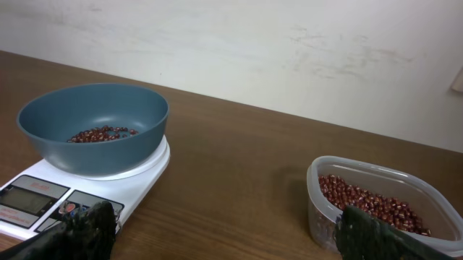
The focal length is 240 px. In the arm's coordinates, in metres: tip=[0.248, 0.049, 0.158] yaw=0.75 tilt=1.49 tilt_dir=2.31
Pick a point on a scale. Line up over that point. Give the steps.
Scale: at (44, 188)
Where the gripper would land: below the picture
Error right in the picture ≈ -0.205 m
Error up in the picture ≈ 0.141 m
Picture right, in the arm's axes = (cos(yaw), sin(yaw)) = (cos(0.75), sin(0.75)) = (0.732, 0.682)
Picture up, in the arm's axes = (-sin(yaw), cos(yaw)) = (-0.682, 0.732)
Move = error right × picture right + error up × picture up = -0.205 × (0.732, 0.682) + 0.141 × (-0.682, 0.732) = (-0.246, -0.037) m
Goal = tip + move = (0.248, 0.049) + (-0.246, -0.037) = (0.002, 0.012) m
Length of the move = √((-0.246)² + (-0.037)²) = 0.249 m
Already lined up (within 0.02 m)? 0.249 ≥ 0.02, so no
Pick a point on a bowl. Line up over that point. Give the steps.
Bowl: at (77, 108)
Where the gripper would land: below the picture
Error right in the picture ≈ -0.218 m
Error up in the picture ≈ 0.250 m
Picture right, in the arm's axes = (cos(yaw), sin(yaw)) = (cos(0.75), sin(0.75)) = (0.732, 0.682)
Picture up, in the arm's axes = (-sin(yaw), cos(yaw)) = (-0.682, 0.732)
Move = error right × picture right + error up × picture up = -0.218 × (0.732, 0.682) + 0.250 × (-0.682, 0.732) = (-0.330, 0.034) m
Goal = tip + move = (0.248, 0.049) + (-0.330, 0.034) = (-0.082, 0.083) m
Length of the move = √((-0.330)² + 0.034²) = 0.332 m
Already lined up (within 0.02 m)? 0.332 ≥ 0.02, so no
